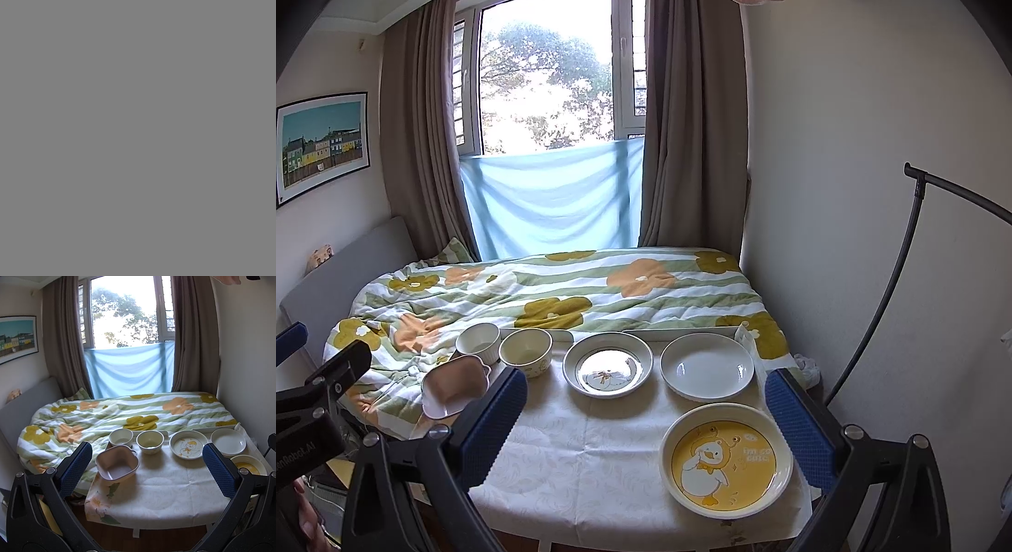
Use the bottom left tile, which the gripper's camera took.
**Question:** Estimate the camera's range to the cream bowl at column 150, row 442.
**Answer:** 57.2 cm

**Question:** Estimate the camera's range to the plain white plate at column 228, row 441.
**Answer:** 53.4 cm

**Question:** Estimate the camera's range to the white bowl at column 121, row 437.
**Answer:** 60.1 cm

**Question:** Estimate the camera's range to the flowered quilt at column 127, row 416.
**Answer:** 112.3 cm

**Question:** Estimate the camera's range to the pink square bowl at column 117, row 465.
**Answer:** 48.3 cm

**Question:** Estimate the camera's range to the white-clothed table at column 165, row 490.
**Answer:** 37.0 cm

